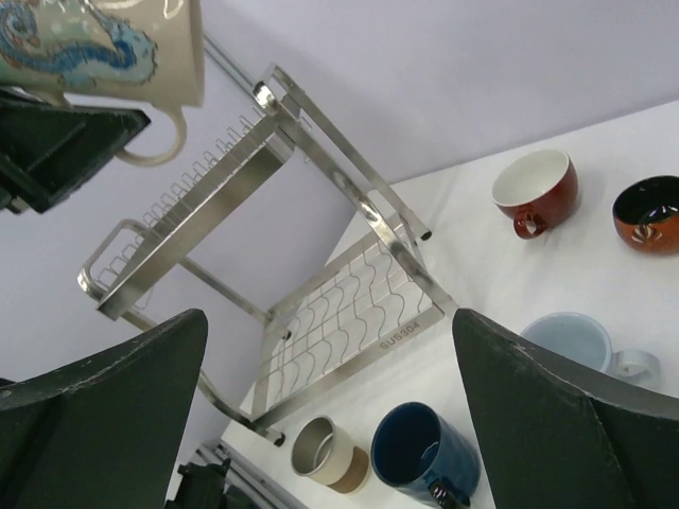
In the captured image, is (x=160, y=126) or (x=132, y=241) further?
(x=160, y=126)

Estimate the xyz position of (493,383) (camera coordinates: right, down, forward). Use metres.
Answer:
(0.042, 0.034, 0.113)

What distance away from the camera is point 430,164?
939 millimetres

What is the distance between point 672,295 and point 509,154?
43.6 centimetres

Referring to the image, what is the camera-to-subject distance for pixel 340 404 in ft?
2.195

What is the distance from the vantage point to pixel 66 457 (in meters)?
0.071

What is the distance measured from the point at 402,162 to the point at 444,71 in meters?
0.271

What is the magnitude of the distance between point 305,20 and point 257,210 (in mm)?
418

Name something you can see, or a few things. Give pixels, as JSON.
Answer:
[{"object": "dish rack", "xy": [319, 126]}]

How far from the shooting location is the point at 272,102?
0.467 m

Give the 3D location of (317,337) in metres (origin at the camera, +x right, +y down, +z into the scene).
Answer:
(-0.040, 0.146, 0.763)

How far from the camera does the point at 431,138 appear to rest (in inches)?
34.50

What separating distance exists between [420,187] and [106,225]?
66.1 centimetres

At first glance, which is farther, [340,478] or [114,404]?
[340,478]

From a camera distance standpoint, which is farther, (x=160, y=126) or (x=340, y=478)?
(x=160, y=126)

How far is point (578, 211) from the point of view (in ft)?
1.901

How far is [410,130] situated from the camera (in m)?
0.890

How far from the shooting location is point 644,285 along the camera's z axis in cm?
44.8
